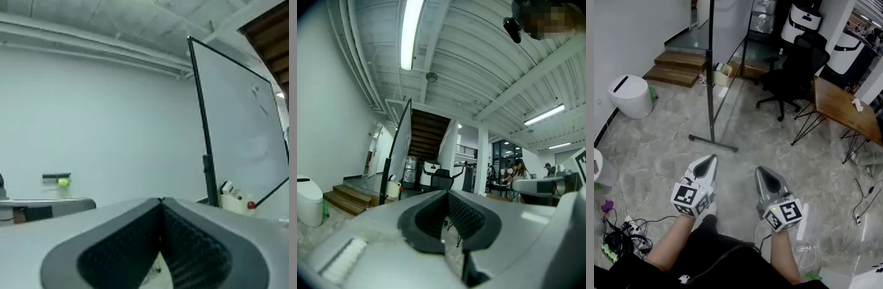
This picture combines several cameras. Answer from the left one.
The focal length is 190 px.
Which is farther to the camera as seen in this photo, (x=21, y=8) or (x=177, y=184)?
(x=177, y=184)

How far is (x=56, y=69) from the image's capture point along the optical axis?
2.161 metres

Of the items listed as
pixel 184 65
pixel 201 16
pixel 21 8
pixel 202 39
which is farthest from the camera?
pixel 184 65

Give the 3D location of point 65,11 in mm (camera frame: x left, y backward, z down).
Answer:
(972, -1800, -1510)

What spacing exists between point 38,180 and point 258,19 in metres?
3.226

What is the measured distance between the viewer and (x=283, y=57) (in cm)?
219.9

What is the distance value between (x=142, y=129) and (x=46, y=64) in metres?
1.539

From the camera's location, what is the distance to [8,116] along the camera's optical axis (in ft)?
5.950

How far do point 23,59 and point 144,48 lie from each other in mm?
1530

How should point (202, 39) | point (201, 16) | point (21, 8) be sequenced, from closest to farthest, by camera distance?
1. point (21, 8)
2. point (201, 16)
3. point (202, 39)

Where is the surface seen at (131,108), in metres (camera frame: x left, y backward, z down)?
(0.188, -2.613, -0.494)

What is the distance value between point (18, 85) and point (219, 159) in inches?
87.64

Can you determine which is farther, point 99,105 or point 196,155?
point 196,155

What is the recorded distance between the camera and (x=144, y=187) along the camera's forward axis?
8.154 ft

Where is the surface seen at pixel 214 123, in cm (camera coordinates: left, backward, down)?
(-30.9, -79.1, -8.5)

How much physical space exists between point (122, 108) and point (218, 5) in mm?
1855

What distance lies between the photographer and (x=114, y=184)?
89.87 inches

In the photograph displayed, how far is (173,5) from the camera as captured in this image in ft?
5.980

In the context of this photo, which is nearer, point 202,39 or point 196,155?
point 202,39

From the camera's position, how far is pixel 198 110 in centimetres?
335.1

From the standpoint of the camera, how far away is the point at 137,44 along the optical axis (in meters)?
2.522

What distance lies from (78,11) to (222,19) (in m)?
1.874

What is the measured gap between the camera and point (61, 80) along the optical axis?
2178mm
